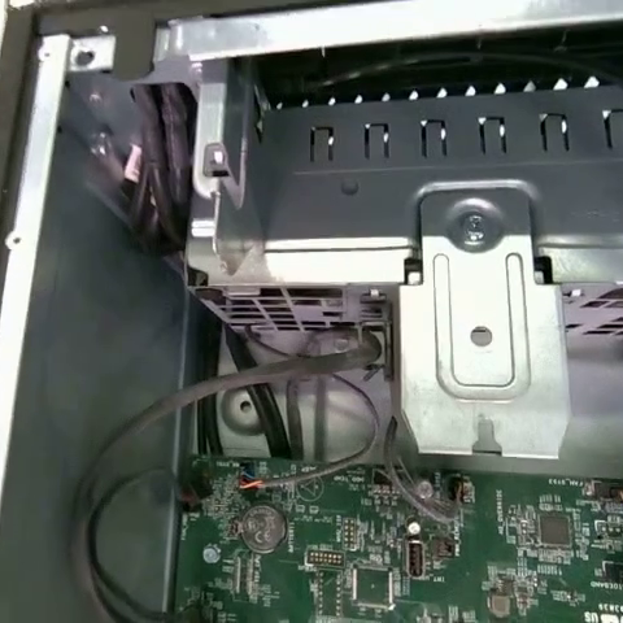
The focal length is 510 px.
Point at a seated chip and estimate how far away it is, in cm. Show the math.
Location: (553, 526)
Edges: (555, 514), (555, 547)
Apparent size = 547 - 514 = 33 px
Real size: about 1.3 cm
Distance from the camera = focal length * real size / apparent size = 510 * 1.3 / 33 = 20.1 cm
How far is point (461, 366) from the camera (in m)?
0.144
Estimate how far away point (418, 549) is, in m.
0.220
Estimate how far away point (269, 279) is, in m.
0.159
